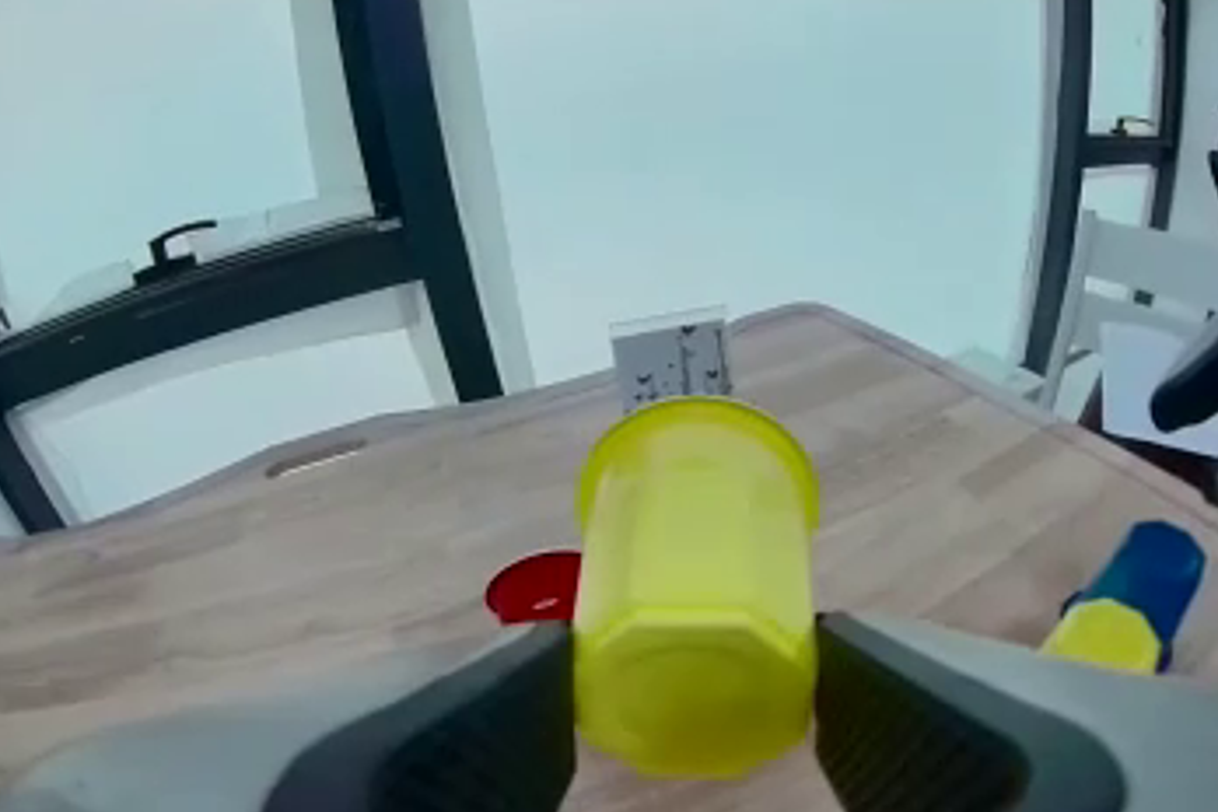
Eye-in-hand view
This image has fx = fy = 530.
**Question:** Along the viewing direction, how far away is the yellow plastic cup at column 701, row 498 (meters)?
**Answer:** Roughly 0.11 meters from the viewpoint.

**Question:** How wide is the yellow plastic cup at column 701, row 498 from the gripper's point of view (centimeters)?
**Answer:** 5 centimeters or so.

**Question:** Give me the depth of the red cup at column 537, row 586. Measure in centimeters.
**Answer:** 27 centimeters or so.

